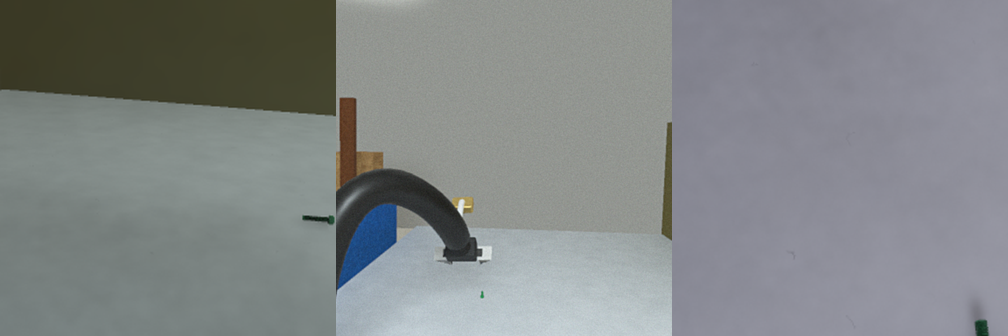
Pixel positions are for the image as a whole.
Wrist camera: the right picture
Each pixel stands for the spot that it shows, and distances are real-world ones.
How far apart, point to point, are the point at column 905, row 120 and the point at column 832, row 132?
about 0.041 m

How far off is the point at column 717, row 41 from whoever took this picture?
about 0.351 m

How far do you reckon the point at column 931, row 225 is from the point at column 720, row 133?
about 0.124 m

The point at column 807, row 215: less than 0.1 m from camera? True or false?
false

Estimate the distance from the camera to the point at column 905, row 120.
about 0.313 m

